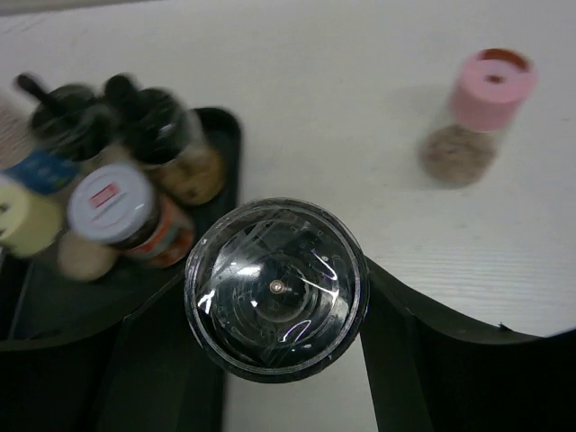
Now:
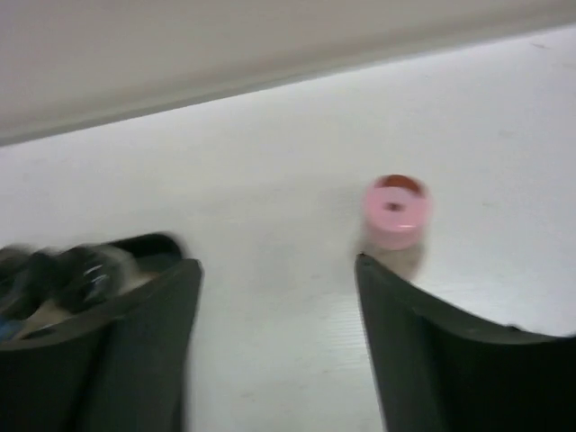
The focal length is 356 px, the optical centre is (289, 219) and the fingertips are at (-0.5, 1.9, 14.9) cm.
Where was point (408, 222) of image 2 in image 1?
[506, 95]
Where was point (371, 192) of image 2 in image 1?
[470, 64]
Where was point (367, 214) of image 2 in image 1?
[464, 85]
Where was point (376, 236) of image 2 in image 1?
[465, 115]
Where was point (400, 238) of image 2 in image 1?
[493, 114]
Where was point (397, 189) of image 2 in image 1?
[498, 63]
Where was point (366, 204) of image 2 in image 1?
[464, 76]
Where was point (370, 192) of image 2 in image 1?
[469, 64]
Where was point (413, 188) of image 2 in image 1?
[517, 63]
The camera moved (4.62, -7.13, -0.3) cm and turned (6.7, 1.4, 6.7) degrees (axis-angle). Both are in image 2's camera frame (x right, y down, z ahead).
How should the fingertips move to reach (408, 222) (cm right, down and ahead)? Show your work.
Match in image 1: (506, 95)
Lens distortion: small
With the camera's turn undone = (506, 95) rotated by (-6.7, -1.4, -6.7) degrees = (474, 119)
Disparity in y = 119 − 222 = -103 px
Pixels from centre = 119 − 219 = -100 px
Depth = (focal length × move down − pixels from centre × move ahead) / disparity = (356 × (-7.13) − (-100) × (-0.3)) / (-103) = (-2538.28 − 30) / (-103) = -2568.28 / (-103) = 24.9 cm
Right of the camera = (x − centre x) × depth / focal length = (408 − 289) × 24.9 / 356 = 8.3 cm
Down from the camera = (y − centre y) × depth / focal length = (222 − 219) × 24.9 / 356 = 0.2 cm
Offset = (right, down, depth) − fingertips = (8.3, 0.2, 24.9) − (-0.5, 1.9, 14.9) = (8.8, -1.7, 10.0) cm
Would the fingertips close on that exact spot? no
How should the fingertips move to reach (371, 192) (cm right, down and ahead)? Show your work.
Match in image 1: (470, 64)
Lens distortion: small
With the camera's turn undone = (470, 64) rotated by (-6.7, -1.4, -6.7) degrees = (436, 95)
Disparity in y = 95 − 192 = -97 px
Pixels from centre = 95 − 219 = -124 px
Depth = (focal length × move down − pixels from centre × move ahead) / disparity = (356 × (-7.13) − (-124) × (-0.3)) / (-97) = (-2538.28 − 37.2) / (-97) = -2575.48 / (-97) = 26.6 cm
Right of the camera = (x − centre x) × depth / focal length = (371 − 289) × 26.6 / 356 = 6.1 cm
Down from the camera = (y − centre y) × depth / focal length = (192 − 219) × 26.6 / 356 = -2.0 cm
Offset = (right, down, depth) − fingertips = (6.1, -2.0, 26.6) − (-0.5, 1.9, 14.9) = (6.6, -3.9, 11.7) cm
Would the fingertips close on that exact spot? no
